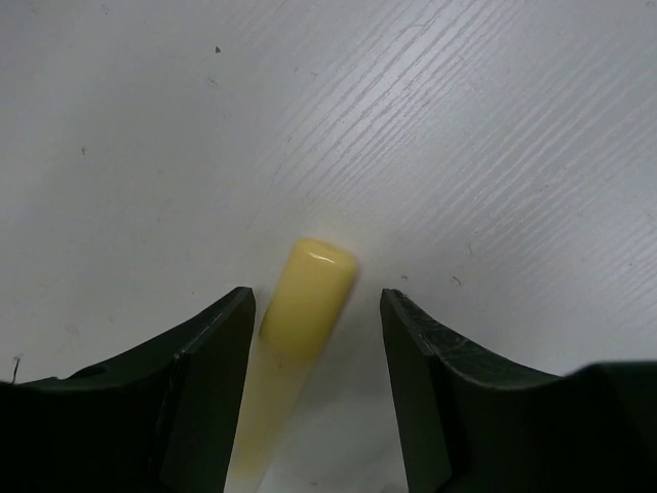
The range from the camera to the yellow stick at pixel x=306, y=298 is 5 inches.
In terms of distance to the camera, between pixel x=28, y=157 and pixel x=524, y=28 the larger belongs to pixel x=28, y=157.
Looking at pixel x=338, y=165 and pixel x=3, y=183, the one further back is pixel x=3, y=183.
